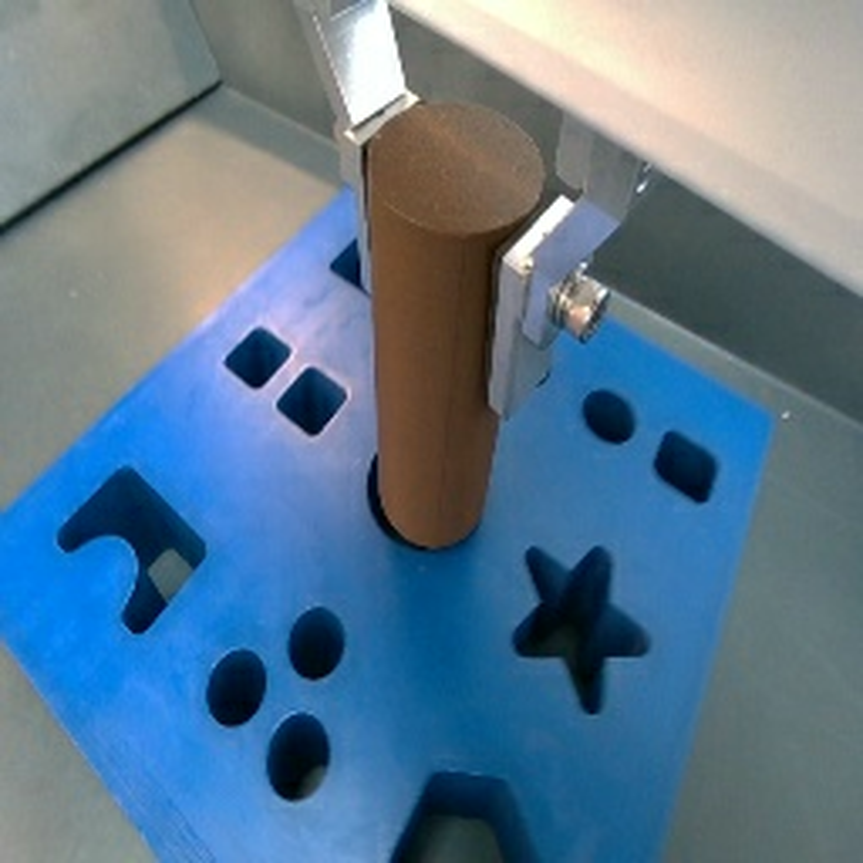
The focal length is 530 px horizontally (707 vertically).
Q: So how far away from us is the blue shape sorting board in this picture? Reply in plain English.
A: From the viewpoint of this photo, the blue shape sorting board is 17.9 cm away.
